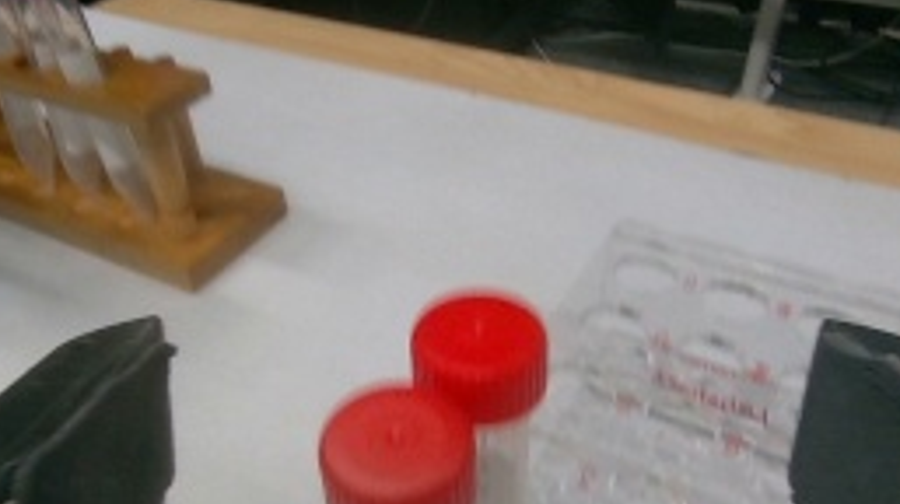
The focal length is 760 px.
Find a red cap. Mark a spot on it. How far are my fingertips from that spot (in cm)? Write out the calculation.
Where the fingertips would meet: at (465, 361), depth: about 11.2 cm
Red cap: at (397, 432), depth: about 10.1 cm
Forward = object depth - fingertip depth = 10.1 - 11.2 = -1.1 cm
Right of the fingertips: about -1.0 cm
Down from the fingertips: about 0.9 cm
Straight-line distance = sqrt(forward^2 + right^2 + down^2) = sqrt((-1.1)^2 + (-1.0)^2 + 0.9^2) = 1.7 cm
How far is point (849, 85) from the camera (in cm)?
167.8
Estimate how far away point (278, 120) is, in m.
0.437
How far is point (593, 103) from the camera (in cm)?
47.1
